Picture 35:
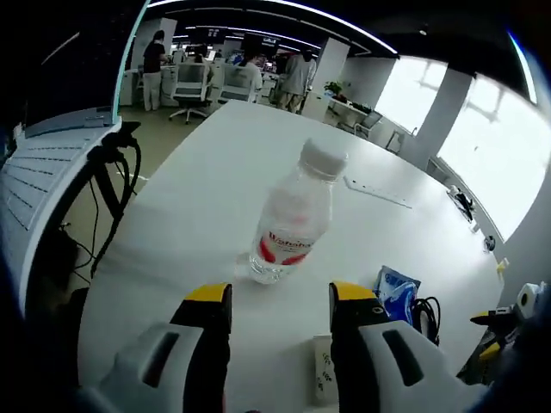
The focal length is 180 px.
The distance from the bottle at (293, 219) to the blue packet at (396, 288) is 8 inches.
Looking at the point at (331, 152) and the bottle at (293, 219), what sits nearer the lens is the point at (331, 152).
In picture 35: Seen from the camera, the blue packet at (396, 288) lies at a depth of 8 inches.
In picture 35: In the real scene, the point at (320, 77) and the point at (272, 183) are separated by 217 inches, point to point.
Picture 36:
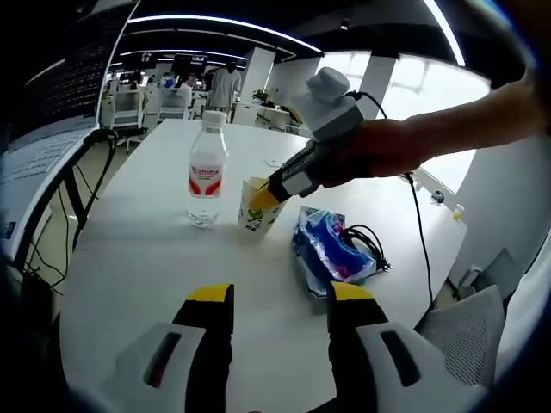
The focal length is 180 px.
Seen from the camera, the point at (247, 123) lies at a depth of 121 inches.
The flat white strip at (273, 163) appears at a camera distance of 23 inches.
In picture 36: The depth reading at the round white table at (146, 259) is 7 inches.
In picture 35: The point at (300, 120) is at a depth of 31 inches.
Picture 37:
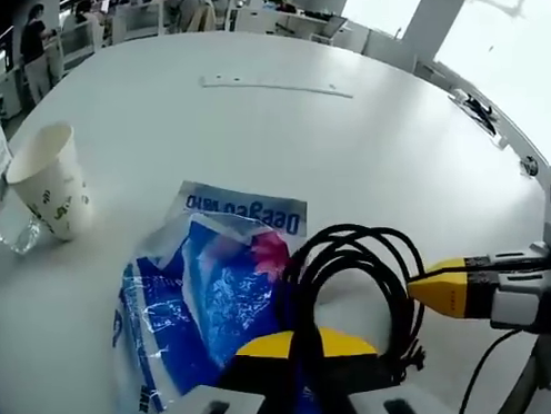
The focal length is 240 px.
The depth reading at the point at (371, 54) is 50 inches.
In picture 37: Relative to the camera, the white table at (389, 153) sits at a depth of 12 inches.
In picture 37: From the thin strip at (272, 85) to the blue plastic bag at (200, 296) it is 15 inches.
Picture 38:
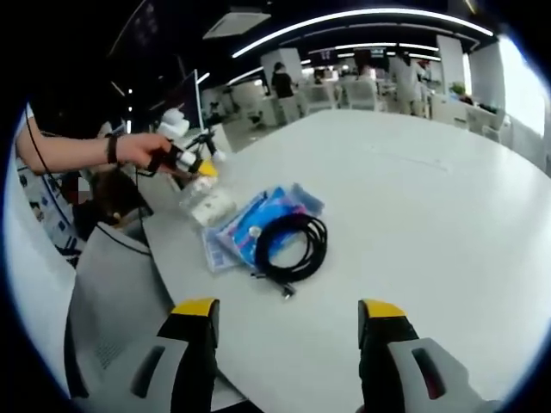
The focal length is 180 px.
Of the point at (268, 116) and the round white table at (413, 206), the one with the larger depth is the point at (268, 116).
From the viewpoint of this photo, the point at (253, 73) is 143 inches away.
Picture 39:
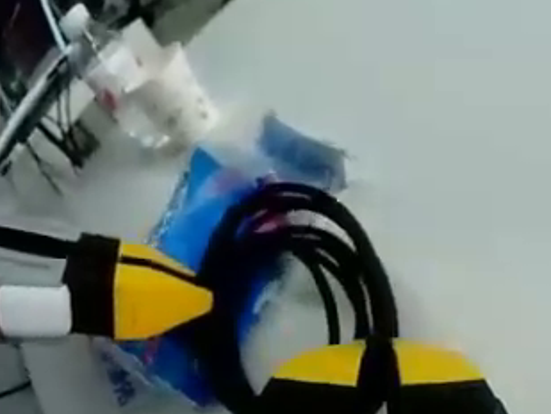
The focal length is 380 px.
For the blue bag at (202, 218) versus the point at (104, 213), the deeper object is the point at (104, 213).
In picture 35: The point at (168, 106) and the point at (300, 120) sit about 119 inches from each other.
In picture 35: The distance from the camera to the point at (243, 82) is 79 inches.
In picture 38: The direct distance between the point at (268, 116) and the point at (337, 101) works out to 76 inches.
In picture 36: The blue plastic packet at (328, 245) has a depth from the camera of 11 inches.
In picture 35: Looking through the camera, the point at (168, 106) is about 97 inches away.
